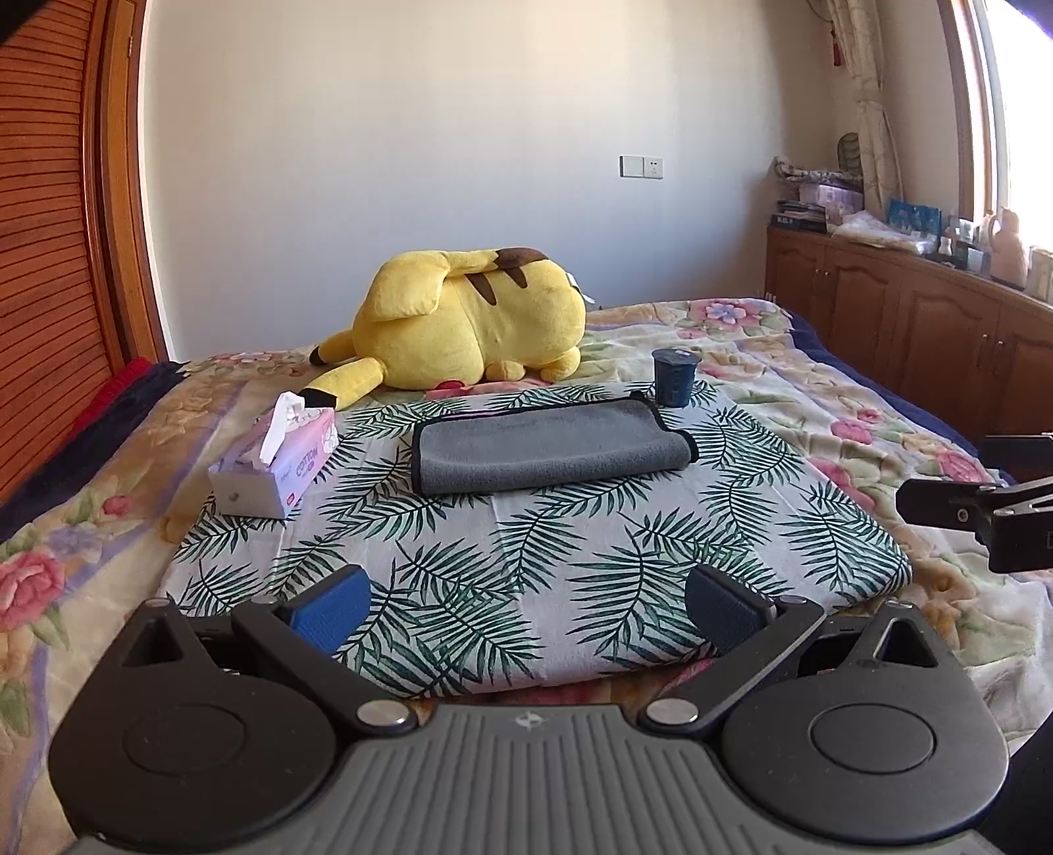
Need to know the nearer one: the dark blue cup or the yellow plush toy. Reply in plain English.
Comparing the dark blue cup with the yellow plush toy, the nearer to the camera is the dark blue cup.

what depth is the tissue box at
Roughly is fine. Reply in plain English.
From the viewpoint of this photo, the tissue box is 42cm away.

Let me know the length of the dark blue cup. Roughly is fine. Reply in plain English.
The estimated length of the dark blue cup is 8cm.

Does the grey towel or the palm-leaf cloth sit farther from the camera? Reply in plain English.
Ranking the grey towel and the palm-leaf cloth by depth, the farther comes out as the grey towel.

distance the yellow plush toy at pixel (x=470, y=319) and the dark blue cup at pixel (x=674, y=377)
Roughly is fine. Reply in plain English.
A straight line from the yellow plush toy to the dark blue cup would be 33cm long.

